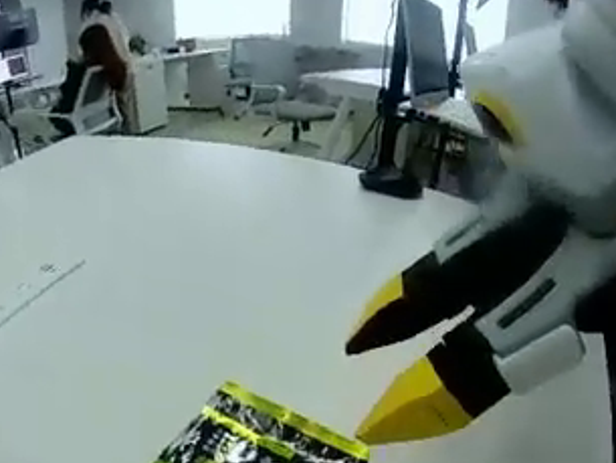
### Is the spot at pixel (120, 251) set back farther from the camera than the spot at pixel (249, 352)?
Yes.

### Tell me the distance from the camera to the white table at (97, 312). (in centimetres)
Approximately 36.2 centimeters.

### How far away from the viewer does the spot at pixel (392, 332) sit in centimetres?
Approximately 20.5 centimeters.

